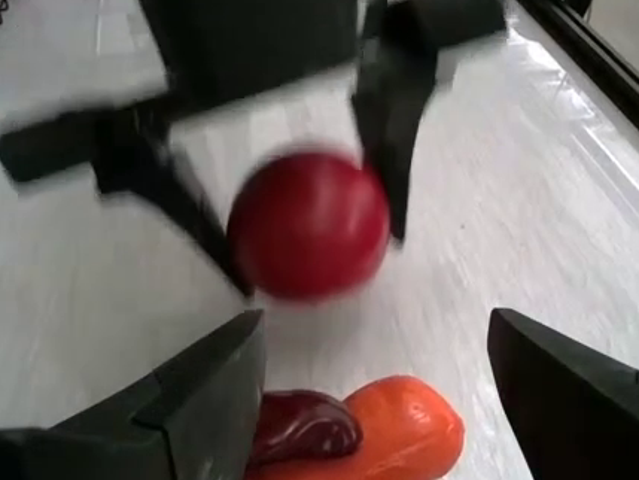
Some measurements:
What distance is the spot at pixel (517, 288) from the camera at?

25.7 centimetres

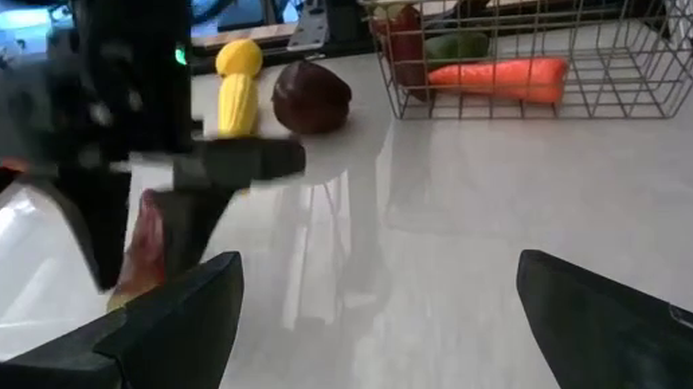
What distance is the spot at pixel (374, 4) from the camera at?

36.7 centimetres

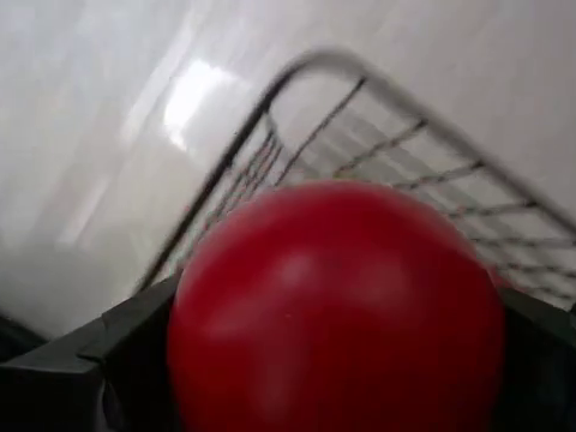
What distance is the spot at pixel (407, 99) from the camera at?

27.4 centimetres

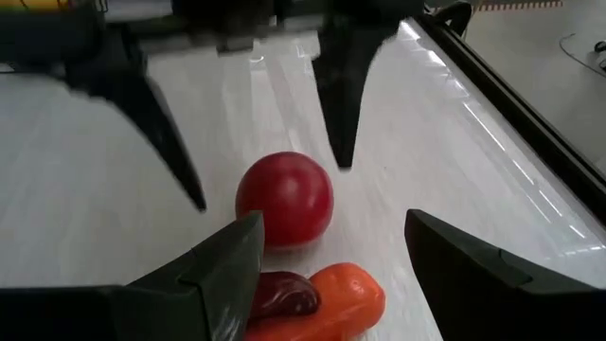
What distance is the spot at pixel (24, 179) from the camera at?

25.5 centimetres

